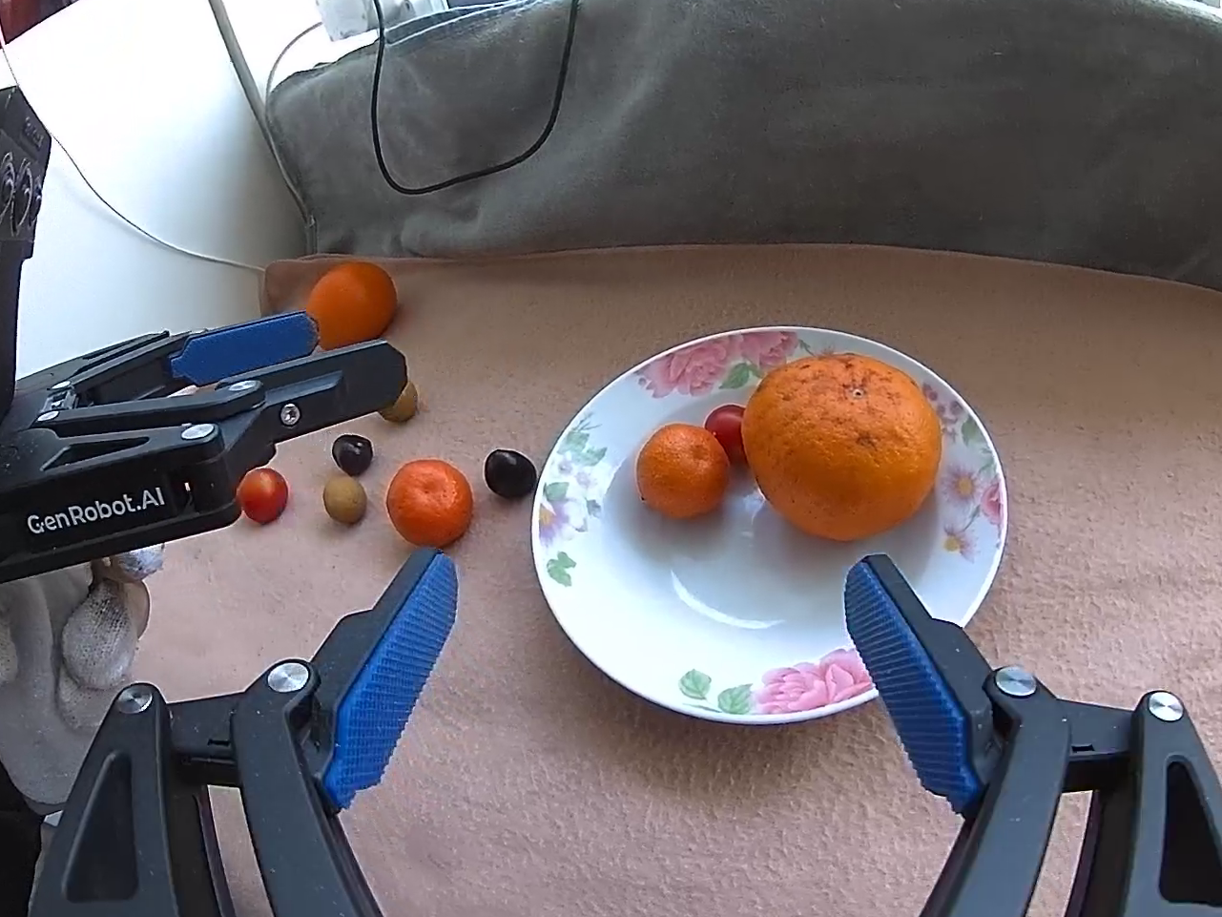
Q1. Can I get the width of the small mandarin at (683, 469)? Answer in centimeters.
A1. Around 3.7 centimeters across.

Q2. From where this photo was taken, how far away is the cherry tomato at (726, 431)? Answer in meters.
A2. 0.246 meters, roughly.

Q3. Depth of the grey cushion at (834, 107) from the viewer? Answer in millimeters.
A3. The grey cushion at (834, 107) sits about 267 millimeters away.

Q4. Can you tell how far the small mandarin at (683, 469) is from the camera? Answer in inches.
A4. About 8.7 inches from the camera.

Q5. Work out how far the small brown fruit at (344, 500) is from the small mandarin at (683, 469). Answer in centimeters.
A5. About 18.0 centimeters apart.

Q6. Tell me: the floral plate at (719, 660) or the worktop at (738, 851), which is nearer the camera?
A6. Pretty sure it's the worktop.

